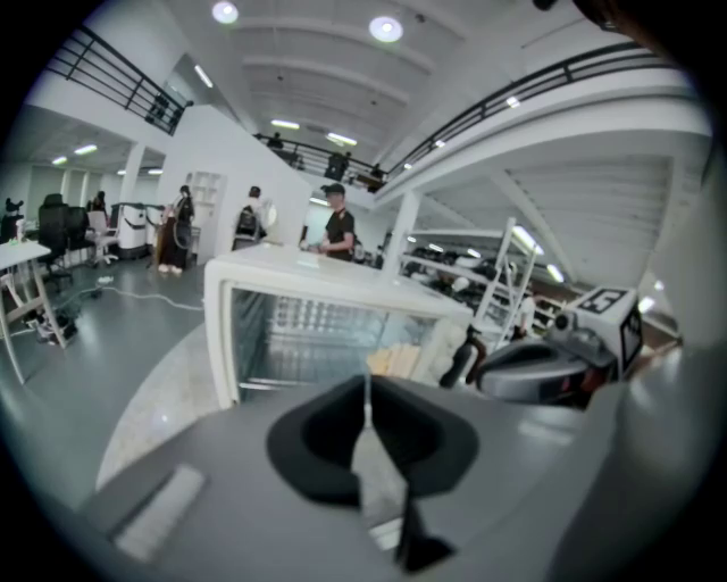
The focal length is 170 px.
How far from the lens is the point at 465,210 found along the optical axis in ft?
10.48

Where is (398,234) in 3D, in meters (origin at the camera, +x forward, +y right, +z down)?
(2.975, 0.604, -1.021)

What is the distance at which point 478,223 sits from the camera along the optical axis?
346.4 cm

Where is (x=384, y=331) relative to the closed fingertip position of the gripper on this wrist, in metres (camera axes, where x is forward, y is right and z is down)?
(0.344, 0.046, 0.056)

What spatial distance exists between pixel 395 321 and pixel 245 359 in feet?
1.08

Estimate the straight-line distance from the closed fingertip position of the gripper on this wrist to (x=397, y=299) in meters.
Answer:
0.13

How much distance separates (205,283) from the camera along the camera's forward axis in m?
0.14

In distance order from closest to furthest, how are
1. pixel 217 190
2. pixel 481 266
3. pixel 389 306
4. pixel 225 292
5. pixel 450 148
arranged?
pixel 225 292 < pixel 389 306 < pixel 481 266 < pixel 450 148 < pixel 217 190

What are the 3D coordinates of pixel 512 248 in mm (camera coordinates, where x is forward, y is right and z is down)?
(1345, 1452, -421)

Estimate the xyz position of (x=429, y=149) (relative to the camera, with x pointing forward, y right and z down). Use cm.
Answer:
(265.9, 127.4, -277.2)

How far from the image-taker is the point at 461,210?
3.24m

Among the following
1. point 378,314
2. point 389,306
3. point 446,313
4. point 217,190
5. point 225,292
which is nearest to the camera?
point 225,292

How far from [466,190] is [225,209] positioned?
4.45 metres

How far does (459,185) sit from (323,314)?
3.13m

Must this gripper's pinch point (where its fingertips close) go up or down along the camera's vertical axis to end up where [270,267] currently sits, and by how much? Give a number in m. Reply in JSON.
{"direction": "up", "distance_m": 0.080}

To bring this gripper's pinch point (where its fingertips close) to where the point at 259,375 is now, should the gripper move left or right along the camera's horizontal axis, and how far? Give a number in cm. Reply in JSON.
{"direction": "left", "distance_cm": 22.5}

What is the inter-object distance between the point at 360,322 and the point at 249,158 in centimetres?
403.9

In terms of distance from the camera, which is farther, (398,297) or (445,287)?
(445,287)

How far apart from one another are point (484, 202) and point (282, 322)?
141.46 inches

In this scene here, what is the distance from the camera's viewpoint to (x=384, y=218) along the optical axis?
5034mm

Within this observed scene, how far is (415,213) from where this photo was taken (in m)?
2.91

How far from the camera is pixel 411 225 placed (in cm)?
295.6

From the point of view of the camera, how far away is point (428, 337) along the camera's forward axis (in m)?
0.30

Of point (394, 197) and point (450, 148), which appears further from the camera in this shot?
point (394, 197)

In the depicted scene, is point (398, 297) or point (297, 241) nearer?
point (398, 297)

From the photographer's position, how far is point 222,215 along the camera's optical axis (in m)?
2.63

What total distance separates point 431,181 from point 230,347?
2969mm
